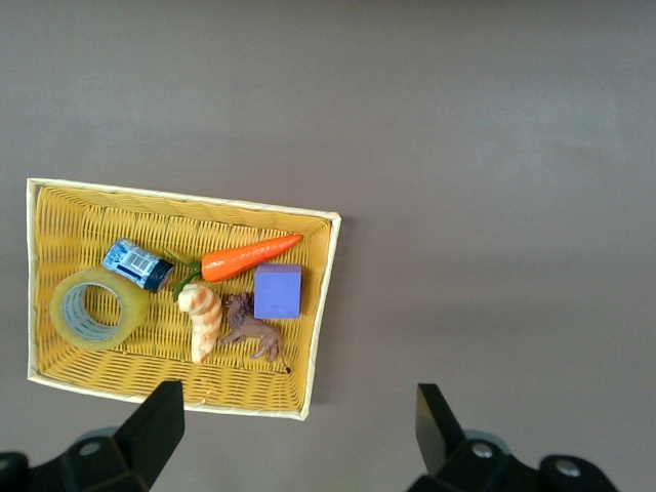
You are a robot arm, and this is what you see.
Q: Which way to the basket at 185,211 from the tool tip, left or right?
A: left
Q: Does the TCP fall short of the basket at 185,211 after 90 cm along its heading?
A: no
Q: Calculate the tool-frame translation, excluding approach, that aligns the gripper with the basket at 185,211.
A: left: 18.0 cm and up: 6.5 cm
